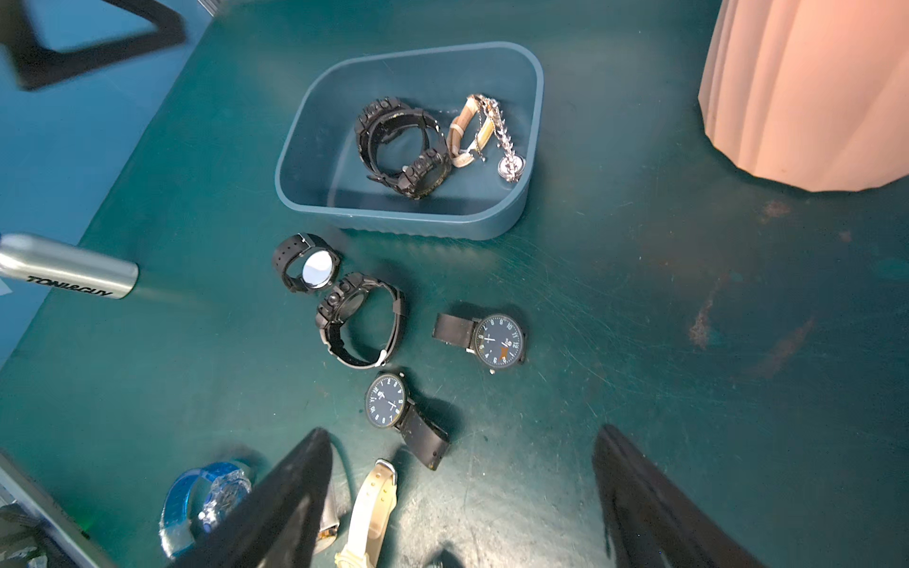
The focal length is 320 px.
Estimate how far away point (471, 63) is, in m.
0.295
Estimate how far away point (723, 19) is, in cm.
20.9
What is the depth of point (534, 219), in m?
0.294
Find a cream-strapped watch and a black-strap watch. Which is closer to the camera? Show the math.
Cream-strapped watch: pixel (377, 498), depth ≈ 22.5 cm
Black-strap watch: pixel (342, 302), depth ≈ 26.7 cm
Comparison: 22.5 < 26.7
Closer: cream-strapped watch
